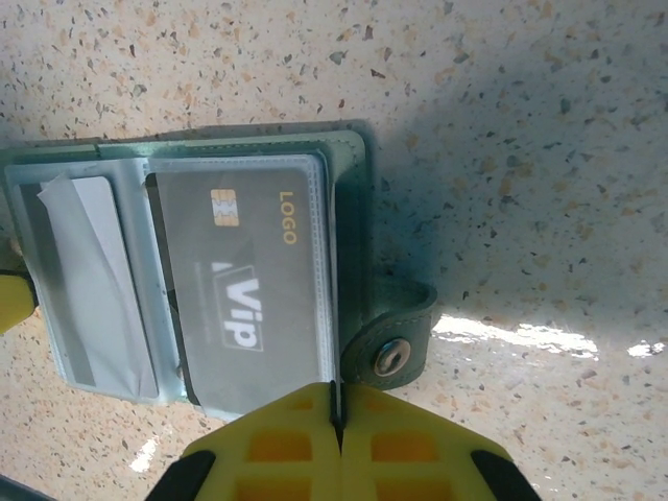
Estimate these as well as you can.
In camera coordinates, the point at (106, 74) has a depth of 13.8 centimetres.
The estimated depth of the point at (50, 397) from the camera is 21.3 centimetres.
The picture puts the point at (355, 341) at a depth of 10.4 centimetres.
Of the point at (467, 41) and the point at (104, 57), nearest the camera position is the point at (467, 41).
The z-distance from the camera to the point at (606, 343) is 10.4 centimetres.
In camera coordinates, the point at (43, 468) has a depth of 23.9 centimetres.
